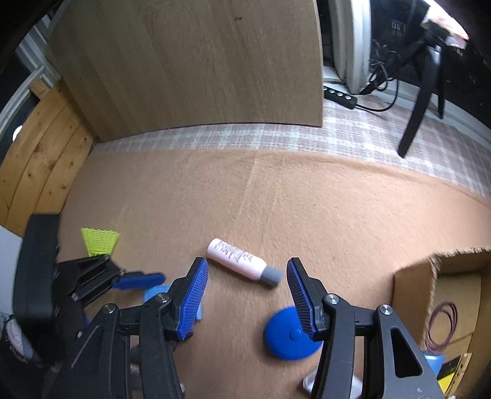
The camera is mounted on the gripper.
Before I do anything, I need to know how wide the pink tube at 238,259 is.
around 2.1 centimetres

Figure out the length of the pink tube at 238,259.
around 7.0 centimetres

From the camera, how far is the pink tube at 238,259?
around 15.8 centimetres

